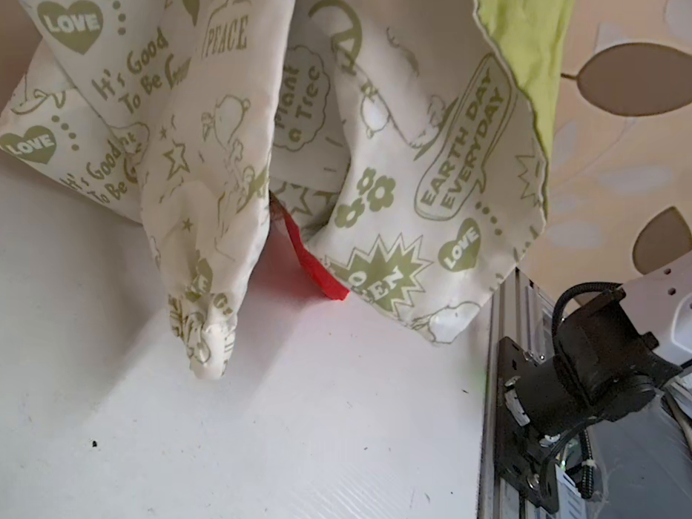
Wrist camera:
the depth at the point at (476, 341)? Use millimeters.
581
Compute the depth of the point at (619, 377) in camera coordinates. Use millimeters.
448
Estimate the depth separation of the point at (500, 463) relative to the point at (139, 131). Use millimeters.
167
How far from the camera would you say the point at (687, 223) is? Use millimeters.
733
Estimate the camera's range to the point at (187, 225). Use millimeters.
226
Under 110 millimetres from the camera, the point at (37, 439)? True or false?
False
